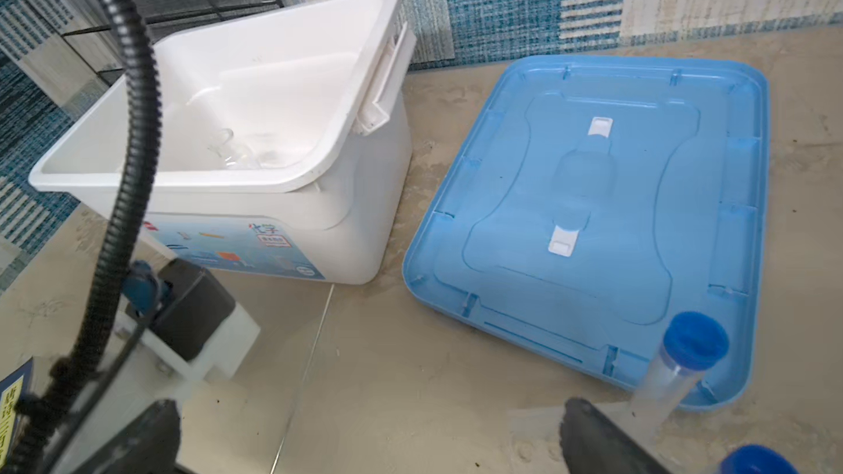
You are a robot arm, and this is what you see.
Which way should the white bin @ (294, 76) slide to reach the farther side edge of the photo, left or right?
Right.
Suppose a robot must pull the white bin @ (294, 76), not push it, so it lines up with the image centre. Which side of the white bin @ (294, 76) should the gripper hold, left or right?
Right.
